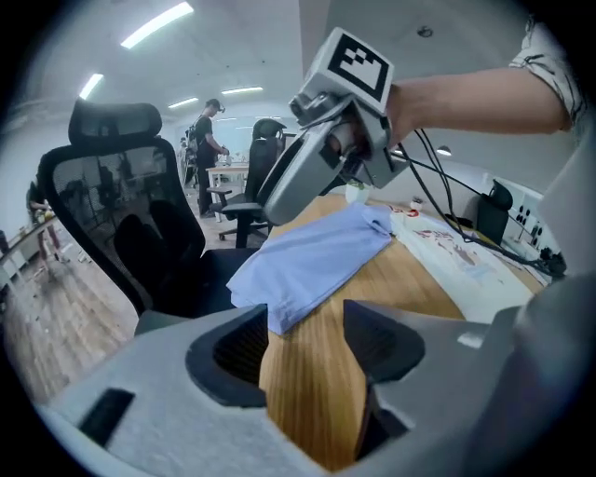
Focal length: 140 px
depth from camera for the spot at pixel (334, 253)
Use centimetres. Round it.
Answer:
The camera is 21 centimetres from the spot at pixel (334, 253).
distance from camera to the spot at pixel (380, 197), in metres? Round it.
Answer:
It's roughly 0.67 metres from the lens.
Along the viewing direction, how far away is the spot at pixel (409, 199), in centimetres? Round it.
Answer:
I'd say 66 centimetres.
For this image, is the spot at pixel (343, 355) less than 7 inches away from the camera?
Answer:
yes
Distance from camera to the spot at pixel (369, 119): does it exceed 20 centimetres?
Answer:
no
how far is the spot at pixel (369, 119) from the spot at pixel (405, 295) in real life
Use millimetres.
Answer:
Around 200 millimetres.
